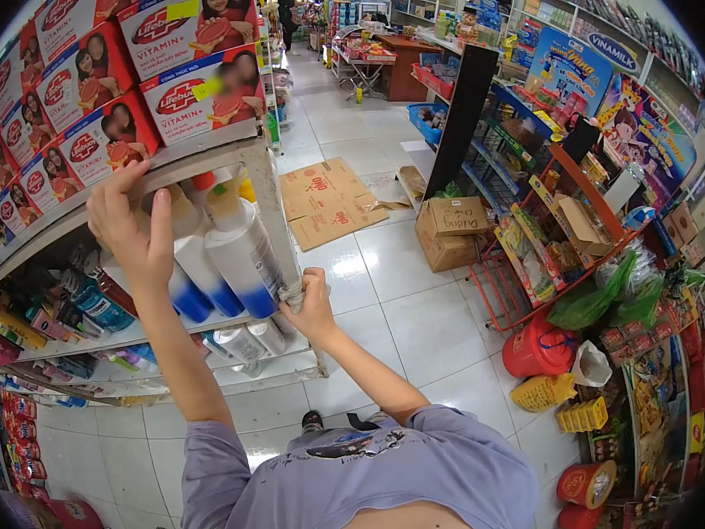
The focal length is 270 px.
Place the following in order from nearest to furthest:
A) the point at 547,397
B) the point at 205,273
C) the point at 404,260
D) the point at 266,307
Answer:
the point at 205,273 → the point at 266,307 → the point at 547,397 → the point at 404,260

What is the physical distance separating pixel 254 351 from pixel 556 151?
1.210 m

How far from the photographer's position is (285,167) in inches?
77.55

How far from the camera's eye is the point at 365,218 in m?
1.717

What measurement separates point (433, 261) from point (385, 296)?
1.136 feet

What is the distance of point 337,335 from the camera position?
390 millimetres

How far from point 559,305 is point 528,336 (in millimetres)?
220

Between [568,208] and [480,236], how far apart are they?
68.8 centimetres

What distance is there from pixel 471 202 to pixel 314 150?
1.354 m

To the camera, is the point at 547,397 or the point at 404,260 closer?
the point at 547,397

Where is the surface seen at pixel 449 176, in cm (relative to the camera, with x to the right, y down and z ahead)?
(57.4, -51.6, 146.2)

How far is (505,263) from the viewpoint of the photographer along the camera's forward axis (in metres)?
1.514

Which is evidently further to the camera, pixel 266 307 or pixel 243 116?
pixel 266 307

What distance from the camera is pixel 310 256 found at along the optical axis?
154.8 cm

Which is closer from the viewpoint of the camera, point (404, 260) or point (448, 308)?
point (448, 308)

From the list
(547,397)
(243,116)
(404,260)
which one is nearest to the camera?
(243,116)

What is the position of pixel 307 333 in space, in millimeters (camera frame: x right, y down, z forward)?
(-64, 97, 367)

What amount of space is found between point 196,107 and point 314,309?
0.286 m

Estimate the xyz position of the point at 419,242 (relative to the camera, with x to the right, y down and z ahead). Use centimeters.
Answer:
(41.5, -13.6, 163.3)

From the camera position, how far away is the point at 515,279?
147.0 cm

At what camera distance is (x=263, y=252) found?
1.025 feet

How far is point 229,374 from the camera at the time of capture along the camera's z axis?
816 mm

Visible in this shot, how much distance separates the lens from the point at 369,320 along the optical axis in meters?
1.338
